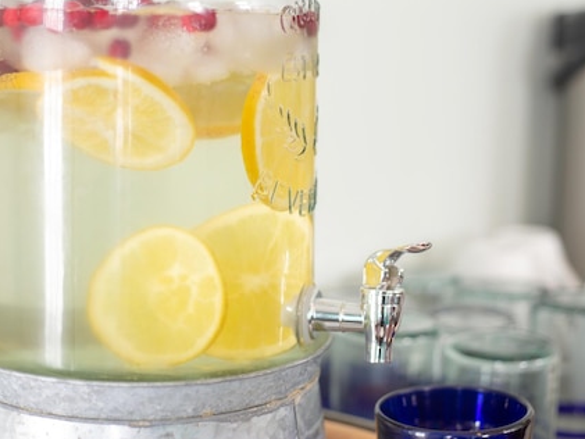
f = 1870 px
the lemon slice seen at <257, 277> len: 3 inches
